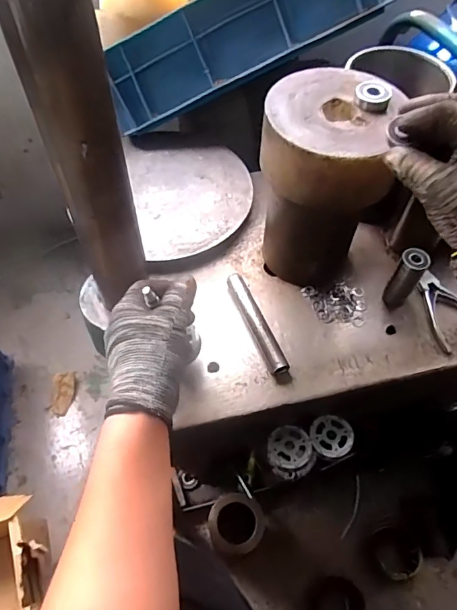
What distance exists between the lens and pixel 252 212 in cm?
68.4

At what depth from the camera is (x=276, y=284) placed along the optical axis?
2.003 ft

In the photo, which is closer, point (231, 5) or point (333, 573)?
point (231, 5)

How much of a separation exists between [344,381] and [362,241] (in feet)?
0.714

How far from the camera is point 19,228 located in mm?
1107

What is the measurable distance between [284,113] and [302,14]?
290mm

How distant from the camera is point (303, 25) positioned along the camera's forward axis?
0.649 meters

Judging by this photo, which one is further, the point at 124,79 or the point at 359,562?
the point at 359,562

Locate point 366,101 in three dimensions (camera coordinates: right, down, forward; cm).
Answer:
(13.6, -20.1, 45.9)

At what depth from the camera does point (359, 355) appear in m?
0.552

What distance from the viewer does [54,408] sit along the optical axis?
955mm

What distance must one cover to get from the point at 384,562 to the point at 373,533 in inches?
1.86

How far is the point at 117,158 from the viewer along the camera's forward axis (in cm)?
42.4

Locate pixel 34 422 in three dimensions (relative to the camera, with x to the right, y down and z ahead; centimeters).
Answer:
(-39.3, 23.6, 93.8)

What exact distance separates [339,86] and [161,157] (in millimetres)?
318

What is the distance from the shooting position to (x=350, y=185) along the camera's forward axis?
455mm

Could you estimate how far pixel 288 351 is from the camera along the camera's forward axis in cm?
55.4

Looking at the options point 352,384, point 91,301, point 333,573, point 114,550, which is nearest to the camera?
point 114,550

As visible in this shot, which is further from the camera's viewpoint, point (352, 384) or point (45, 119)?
point (352, 384)

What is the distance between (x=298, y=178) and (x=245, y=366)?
8.70 inches

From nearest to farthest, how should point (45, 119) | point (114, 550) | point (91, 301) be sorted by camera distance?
1. point (114, 550)
2. point (45, 119)
3. point (91, 301)

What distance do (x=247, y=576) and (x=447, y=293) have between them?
58.0cm

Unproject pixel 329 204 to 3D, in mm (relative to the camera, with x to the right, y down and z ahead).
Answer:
(103, -102, 472)
